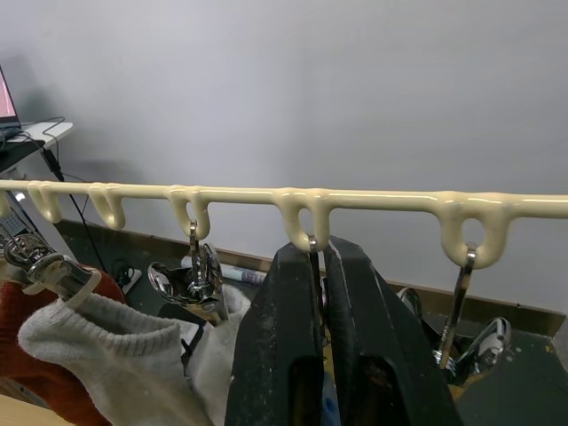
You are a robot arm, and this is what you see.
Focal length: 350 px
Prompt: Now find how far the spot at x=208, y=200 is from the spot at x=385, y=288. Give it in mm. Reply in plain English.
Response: The distance separating the spot at x=385, y=288 and the spot at x=208, y=200 is roughly 59 mm.

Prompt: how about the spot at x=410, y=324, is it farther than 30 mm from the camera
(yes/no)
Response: yes

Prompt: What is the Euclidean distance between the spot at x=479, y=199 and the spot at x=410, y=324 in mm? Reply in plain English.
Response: The vector from the spot at x=479, y=199 to the spot at x=410, y=324 has a length of 36 mm.

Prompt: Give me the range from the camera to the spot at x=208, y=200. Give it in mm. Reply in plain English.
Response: The distance between the lens and the spot at x=208, y=200 is 106 mm.

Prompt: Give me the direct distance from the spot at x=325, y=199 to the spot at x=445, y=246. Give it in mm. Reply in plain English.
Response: As the crow flies, the spot at x=325, y=199 to the spot at x=445, y=246 is 33 mm.

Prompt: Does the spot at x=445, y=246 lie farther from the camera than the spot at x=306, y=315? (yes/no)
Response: yes

